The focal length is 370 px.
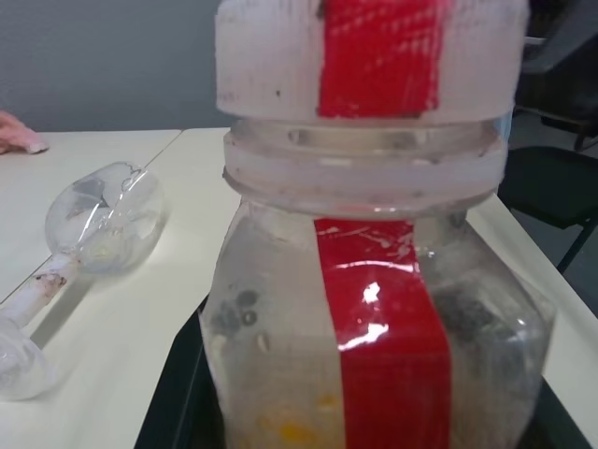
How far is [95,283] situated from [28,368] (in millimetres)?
77

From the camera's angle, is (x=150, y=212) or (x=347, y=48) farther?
(x=150, y=212)

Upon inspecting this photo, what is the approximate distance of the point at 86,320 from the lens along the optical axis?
246 mm

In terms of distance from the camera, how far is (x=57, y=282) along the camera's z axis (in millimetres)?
236

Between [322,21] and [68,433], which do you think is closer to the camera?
[322,21]

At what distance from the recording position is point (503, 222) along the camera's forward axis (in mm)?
334

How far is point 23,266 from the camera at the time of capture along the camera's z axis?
0.984ft

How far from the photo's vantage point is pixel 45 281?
0.756ft

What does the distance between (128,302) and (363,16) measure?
256mm

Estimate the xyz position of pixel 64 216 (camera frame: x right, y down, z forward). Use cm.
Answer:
(-17.8, -0.8, 27.7)

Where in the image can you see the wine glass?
(88, 225)

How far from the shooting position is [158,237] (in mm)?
329

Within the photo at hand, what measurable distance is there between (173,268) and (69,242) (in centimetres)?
7.7

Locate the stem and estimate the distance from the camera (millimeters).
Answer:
(41, 285), 227 millimeters

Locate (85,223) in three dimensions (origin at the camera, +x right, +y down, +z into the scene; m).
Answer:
(-0.162, -0.003, 0.278)

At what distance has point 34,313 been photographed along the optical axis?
218 mm

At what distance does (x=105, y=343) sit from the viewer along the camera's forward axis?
0.228 metres

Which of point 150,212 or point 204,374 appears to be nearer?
point 204,374
